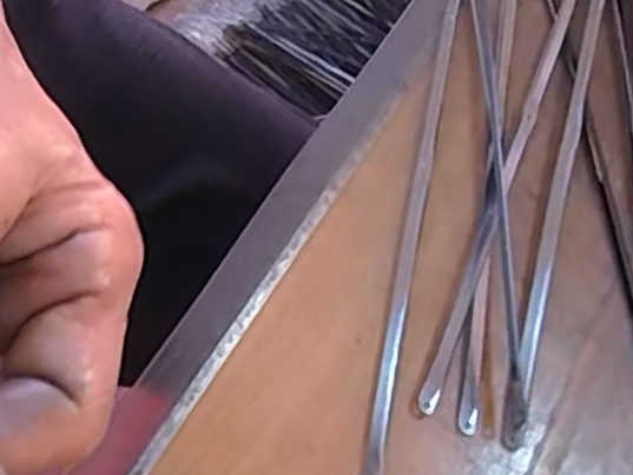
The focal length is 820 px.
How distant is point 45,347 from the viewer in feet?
0.538

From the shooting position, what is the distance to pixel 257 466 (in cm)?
21.7

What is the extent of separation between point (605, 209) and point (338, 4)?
2.284 feet

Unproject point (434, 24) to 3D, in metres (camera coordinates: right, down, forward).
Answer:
(0.039, -0.071, 0.271)

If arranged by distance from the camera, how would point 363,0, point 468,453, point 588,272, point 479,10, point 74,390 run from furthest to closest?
1. point 363,0
2. point 479,10
3. point 588,272
4. point 468,453
5. point 74,390

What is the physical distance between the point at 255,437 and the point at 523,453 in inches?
2.73

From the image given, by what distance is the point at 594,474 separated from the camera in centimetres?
21.7

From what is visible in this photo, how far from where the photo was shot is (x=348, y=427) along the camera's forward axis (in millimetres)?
224

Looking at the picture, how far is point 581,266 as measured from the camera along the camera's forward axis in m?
0.244

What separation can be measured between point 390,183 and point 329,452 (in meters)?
0.079

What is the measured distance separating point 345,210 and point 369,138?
24mm

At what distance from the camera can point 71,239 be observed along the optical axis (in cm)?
17.4

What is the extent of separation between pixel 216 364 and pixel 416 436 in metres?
0.056

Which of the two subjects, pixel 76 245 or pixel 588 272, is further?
pixel 588 272

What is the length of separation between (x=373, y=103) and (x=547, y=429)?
0.108 metres

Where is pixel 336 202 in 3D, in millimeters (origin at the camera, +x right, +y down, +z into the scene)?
(6, -11, 251)

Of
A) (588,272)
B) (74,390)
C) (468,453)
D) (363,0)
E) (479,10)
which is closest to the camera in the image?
(74,390)

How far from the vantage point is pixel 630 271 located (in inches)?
9.41

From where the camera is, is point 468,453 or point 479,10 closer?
point 468,453

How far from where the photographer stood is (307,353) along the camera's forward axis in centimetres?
23.3

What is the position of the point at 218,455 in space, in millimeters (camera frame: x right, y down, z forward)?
(-25, 56, 218)

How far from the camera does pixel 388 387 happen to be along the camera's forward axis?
0.227 meters
